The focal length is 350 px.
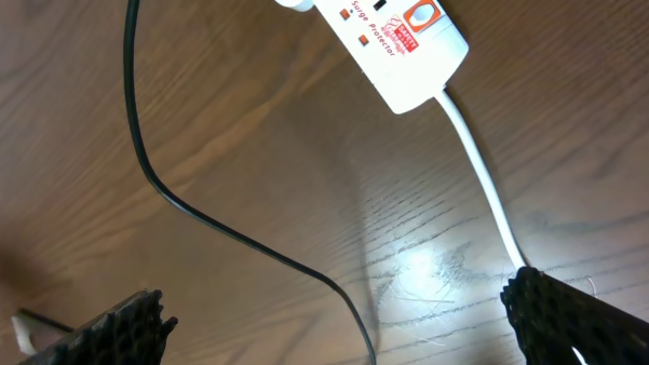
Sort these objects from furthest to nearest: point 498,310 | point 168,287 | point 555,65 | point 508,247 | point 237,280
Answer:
point 168,287 > point 237,280 > point 498,310 > point 508,247 > point 555,65

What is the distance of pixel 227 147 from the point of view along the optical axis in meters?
0.33

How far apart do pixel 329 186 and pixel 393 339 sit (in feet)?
0.54

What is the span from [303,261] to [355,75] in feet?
0.59

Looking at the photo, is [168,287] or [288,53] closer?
[288,53]

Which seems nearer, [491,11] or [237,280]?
[491,11]

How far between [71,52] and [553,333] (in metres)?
0.45

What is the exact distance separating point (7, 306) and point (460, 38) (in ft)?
2.28

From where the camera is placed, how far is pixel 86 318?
46.9cm

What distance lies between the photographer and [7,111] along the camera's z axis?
0.40 metres

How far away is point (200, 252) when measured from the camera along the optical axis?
377 mm

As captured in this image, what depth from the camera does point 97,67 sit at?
34.9cm

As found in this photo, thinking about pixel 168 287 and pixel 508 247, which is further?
pixel 168 287

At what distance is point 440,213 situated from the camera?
0.950ft

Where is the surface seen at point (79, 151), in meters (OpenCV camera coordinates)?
(-0.275, -0.035, 0.388)

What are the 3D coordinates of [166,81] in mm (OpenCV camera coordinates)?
(-150, -96, 330)

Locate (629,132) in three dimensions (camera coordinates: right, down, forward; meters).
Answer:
(0.206, -0.034, 0.236)

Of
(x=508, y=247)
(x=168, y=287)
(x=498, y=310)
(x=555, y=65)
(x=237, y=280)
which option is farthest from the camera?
(x=168, y=287)

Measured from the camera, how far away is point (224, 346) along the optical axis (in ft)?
1.34

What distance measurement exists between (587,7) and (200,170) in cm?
33.3

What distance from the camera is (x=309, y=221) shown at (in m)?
0.33

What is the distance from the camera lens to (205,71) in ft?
1.03

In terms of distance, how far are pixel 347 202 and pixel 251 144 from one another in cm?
10.3
